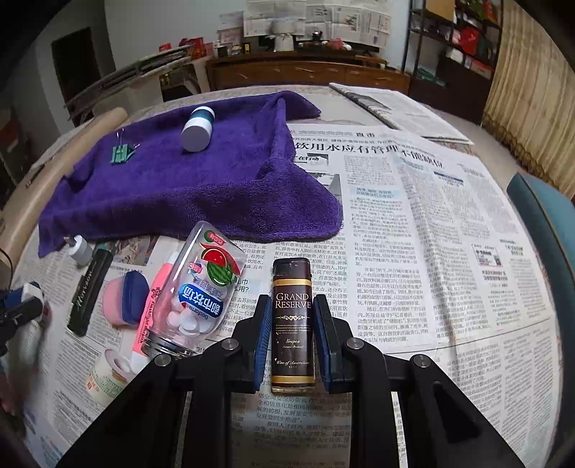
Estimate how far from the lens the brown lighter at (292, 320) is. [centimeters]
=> I'd estimate 11.2 cm.
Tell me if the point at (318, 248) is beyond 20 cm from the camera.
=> no
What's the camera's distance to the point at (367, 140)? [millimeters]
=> It's about 236 mm away.
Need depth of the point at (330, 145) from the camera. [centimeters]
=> 23.2 cm from the camera.
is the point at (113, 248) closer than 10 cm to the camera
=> no
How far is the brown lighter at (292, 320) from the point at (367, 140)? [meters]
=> Around 0.228 m, point to point.
